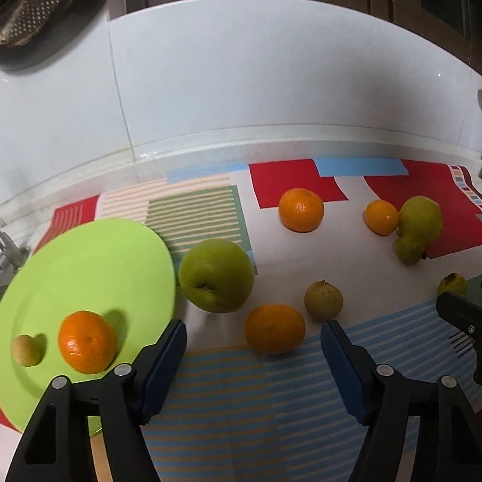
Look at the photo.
(1) Estimate the width of the orange fruit located at (300,207): is it above 20 millimeters?
Solution: yes
(2) Which 3D move takes the lime-green plate located at (110,268) to the orange fruit located at (300,207), stated as camera left/right, up/down and forward/back distances? [millimeters]
Solution: right 168 millimeters, up 53 millimeters and forward 11 millimeters
